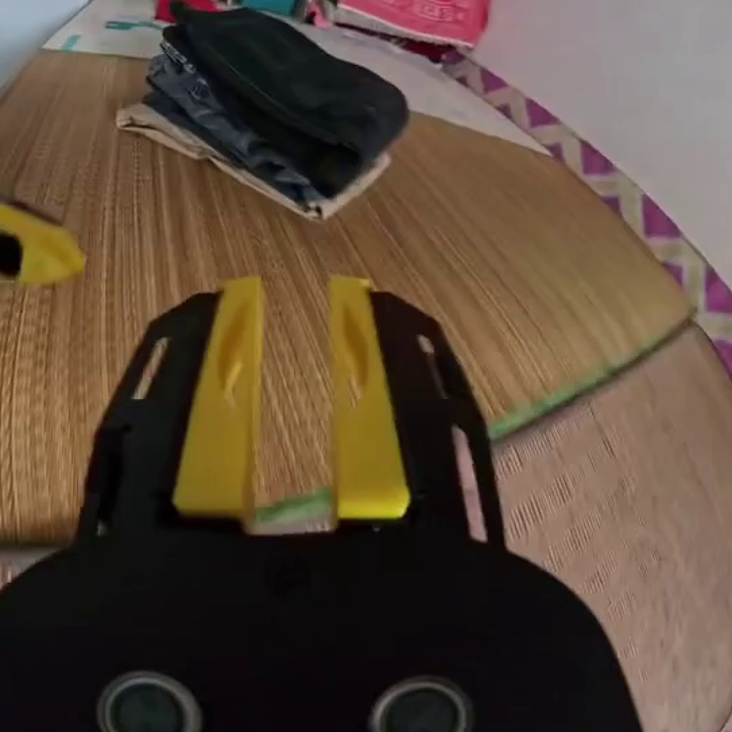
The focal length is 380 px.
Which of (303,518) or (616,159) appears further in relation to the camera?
(616,159)

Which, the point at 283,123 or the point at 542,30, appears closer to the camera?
the point at 283,123

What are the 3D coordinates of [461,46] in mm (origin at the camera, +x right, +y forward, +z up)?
(953, 2476, 2617)

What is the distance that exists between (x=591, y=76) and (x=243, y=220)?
274.4 centimetres

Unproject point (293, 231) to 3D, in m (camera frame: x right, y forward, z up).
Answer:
(-0.131, 0.661, 0.245)

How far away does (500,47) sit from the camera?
2301 mm

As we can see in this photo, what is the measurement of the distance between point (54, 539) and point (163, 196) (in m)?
0.560

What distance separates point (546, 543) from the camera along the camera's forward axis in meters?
0.565

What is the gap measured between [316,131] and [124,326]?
47.4 cm

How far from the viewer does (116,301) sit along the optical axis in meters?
0.427

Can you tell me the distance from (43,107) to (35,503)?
0.892 meters

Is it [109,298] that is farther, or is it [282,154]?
[282,154]

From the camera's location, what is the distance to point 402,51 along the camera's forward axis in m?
2.477

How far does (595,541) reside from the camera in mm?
610

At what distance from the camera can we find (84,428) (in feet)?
1.107

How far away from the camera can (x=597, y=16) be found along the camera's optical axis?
64.15 inches

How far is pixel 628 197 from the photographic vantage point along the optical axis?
2012 millimetres

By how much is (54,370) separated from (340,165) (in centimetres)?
57.5

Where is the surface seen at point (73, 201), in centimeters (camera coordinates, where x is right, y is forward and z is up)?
(-47.9, 46.4, 25.2)

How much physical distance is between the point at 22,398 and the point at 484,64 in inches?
141.25

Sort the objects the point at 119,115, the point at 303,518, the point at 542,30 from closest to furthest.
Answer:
1. the point at 303,518
2. the point at 119,115
3. the point at 542,30

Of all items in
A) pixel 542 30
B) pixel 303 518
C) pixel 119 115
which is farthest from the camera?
pixel 542 30

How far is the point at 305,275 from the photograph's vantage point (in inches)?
24.22
